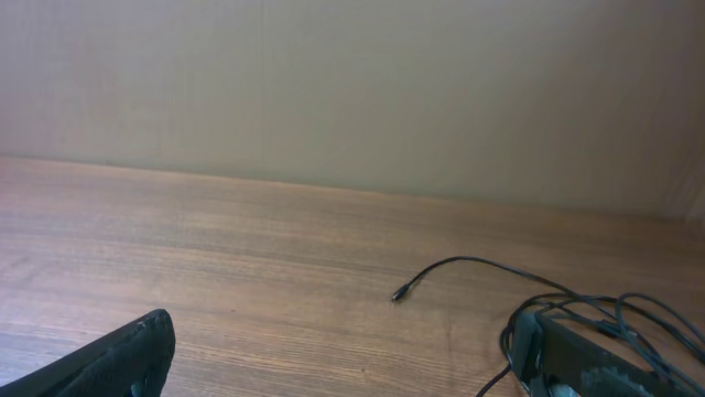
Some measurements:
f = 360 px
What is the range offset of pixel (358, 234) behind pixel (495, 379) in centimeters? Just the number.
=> 20.3
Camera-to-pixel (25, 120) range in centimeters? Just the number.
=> 66.3
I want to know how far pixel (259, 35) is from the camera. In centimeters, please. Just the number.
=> 56.1
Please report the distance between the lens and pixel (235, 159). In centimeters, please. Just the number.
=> 65.8
